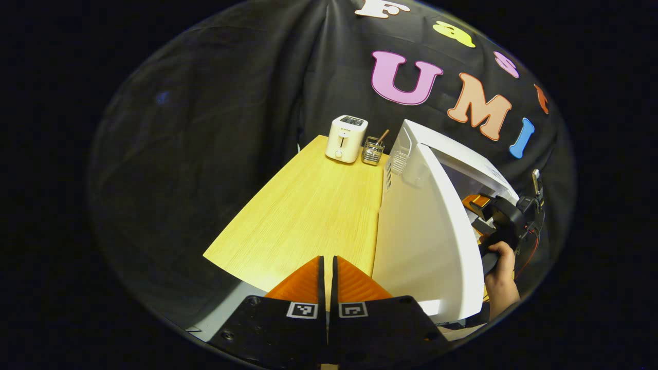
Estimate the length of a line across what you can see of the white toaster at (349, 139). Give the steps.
Actual span ≈ 12.2 cm
Edges: (329, 133), (361, 143)
Apparent span = √((361 - 329)² + (143 - 133)²) = 34 px
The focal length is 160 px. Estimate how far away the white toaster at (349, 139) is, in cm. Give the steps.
Distance = focal length · actual span / apparent span = 160 · 12.2 / 34 = 57.4 cm
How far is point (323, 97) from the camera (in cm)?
68.9
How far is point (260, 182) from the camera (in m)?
0.646
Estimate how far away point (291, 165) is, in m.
0.558
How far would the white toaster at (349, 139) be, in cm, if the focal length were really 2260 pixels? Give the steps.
Distance = focal length · actual span / apparent span = 2260 · 12.2 / 34 = 810.9 cm
